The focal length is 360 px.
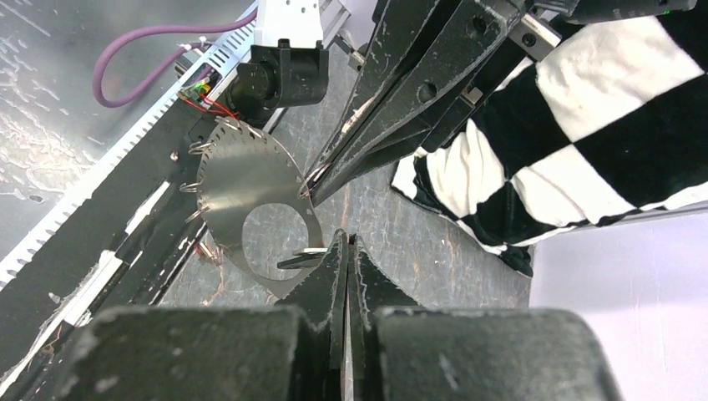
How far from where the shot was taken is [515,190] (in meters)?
0.602

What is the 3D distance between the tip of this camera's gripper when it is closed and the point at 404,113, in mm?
64

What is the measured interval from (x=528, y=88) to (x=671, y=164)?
201 mm

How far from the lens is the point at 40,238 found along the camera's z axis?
33.8cm

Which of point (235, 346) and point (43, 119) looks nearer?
point (235, 346)

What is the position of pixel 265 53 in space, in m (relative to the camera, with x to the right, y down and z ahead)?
(-0.092, -0.159, 0.384)

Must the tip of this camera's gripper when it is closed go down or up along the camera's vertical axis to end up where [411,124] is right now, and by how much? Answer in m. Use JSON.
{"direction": "up", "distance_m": 0.059}

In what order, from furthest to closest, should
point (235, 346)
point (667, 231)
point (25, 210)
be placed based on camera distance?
1. point (667, 231)
2. point (25, 210)
3. point (235, 346)

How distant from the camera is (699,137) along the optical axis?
1.359 ft

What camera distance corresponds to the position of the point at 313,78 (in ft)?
1.334

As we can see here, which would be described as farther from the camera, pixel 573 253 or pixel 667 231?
pixel 573 253

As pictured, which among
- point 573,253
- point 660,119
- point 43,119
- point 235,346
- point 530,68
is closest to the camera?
point 235,346

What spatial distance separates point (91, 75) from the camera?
1.286 ft

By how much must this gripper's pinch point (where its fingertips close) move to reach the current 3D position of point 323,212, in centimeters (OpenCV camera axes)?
(-4.2, 0.0, 39.5)

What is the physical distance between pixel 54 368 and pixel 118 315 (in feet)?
1.337

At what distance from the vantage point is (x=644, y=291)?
2.322 ft

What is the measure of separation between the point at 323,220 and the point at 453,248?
1.001 feet

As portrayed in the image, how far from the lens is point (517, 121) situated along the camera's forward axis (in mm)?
551

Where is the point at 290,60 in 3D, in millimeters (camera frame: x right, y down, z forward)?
(-65, -150, 382)

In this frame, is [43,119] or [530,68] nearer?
[43,119]

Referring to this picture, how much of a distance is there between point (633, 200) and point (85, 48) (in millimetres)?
729

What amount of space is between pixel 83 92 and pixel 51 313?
8.96 inches

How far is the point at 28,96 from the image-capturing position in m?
0.355

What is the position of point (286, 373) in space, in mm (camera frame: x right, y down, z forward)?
(-6, 16, 33)

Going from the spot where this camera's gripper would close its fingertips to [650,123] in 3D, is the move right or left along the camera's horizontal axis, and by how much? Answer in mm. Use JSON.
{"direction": "right", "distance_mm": 357}

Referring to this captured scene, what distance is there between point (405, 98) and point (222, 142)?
99 millimetres

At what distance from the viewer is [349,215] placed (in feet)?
1.875
